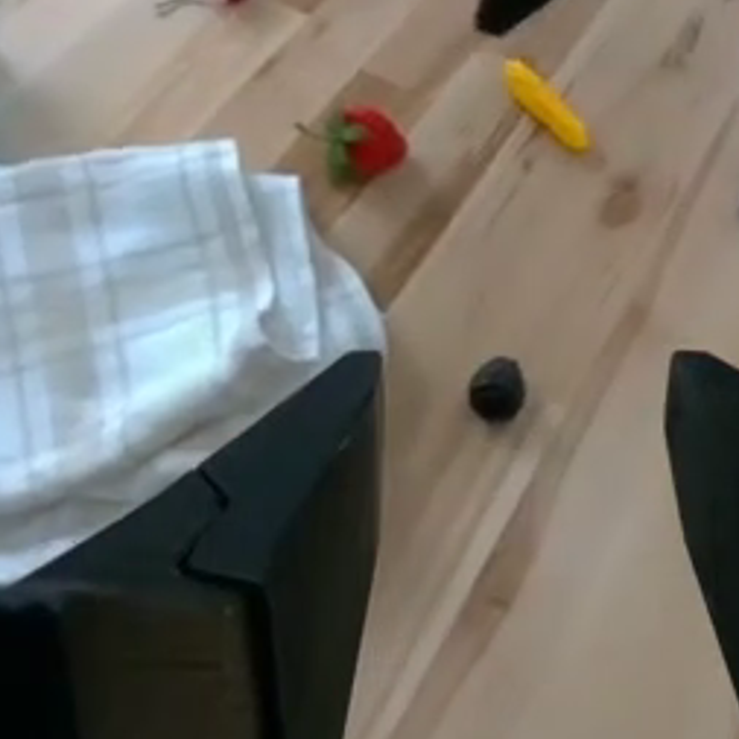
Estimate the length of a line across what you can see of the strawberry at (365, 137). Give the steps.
Real span ≈ 3.4 cm
Edge pixels: (328, 156), (394, 124)
Span in pixels = √((394 - 328)² + (156 - 124)²) = 73 px
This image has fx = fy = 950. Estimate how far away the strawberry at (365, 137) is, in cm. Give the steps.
Distance from the camera = focal length · real span / span in pixels = 950 · 3.4 / 73 = 44.2 cm
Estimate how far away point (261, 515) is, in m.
0.07
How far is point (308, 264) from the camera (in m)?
0.39
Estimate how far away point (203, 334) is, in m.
0.37
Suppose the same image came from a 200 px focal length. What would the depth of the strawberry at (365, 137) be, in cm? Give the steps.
Distance from the camera = focal length · real span / span in pixels = 200 · 3.4 / 73 = 9.3 cm
